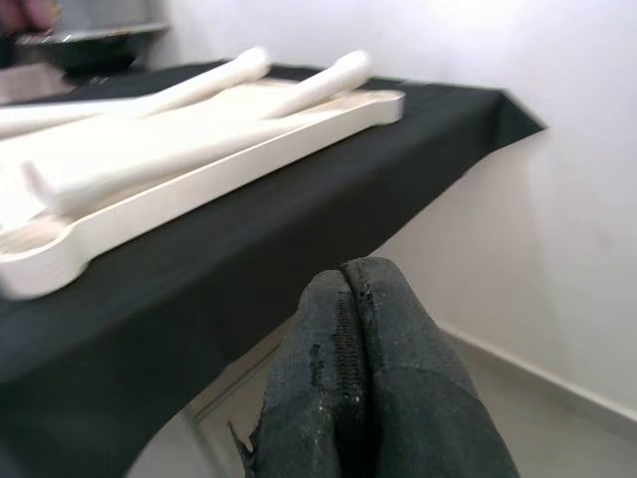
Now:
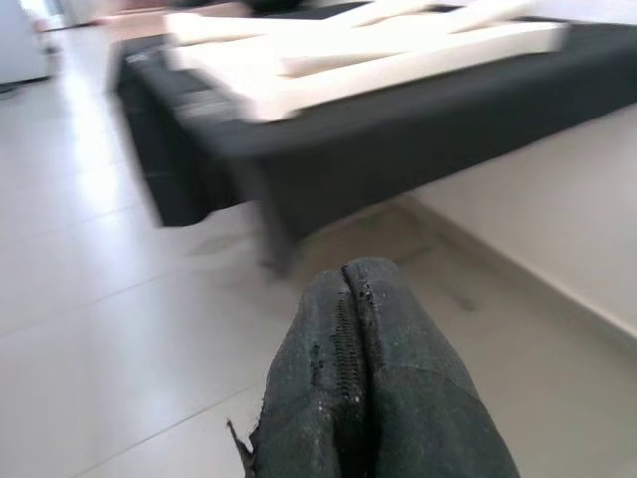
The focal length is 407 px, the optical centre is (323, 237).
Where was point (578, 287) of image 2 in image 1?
[442, 315]
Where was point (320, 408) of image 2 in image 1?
on the gripper
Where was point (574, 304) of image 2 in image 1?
[442, 332]
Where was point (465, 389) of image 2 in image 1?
on the gripper
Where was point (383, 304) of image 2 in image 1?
on the gripper
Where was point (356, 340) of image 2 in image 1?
on the gripper
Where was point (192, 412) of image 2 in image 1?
out of view
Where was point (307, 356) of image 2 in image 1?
on the gripper
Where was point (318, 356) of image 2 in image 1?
on the gripper
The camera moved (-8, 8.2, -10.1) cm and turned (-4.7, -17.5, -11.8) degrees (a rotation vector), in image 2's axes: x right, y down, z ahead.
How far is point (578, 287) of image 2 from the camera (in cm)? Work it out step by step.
In image 1: (442, 315)
Lens distortion: small
Without the rotation = (442, 315) rotated by (4.7, 17.5, 11.8) degrees = (572, 329)
Shift in y = 329 - 287 = 42 px
Pixels from centre = 329 - 237 = 92 px
Depth = (focal length * move down - pixels from centre * move ahead) / shift = (407 * 8.2 - 92 * (-10.1)) / 42 = (3337.4 - (-929.2)) / 42 = 4266.6 / 42 = 101.6 cm
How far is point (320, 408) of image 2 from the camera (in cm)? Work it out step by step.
In image 1: it moves with the camera, so can't triangulate
Depth by eye ≈ 5.7 cm
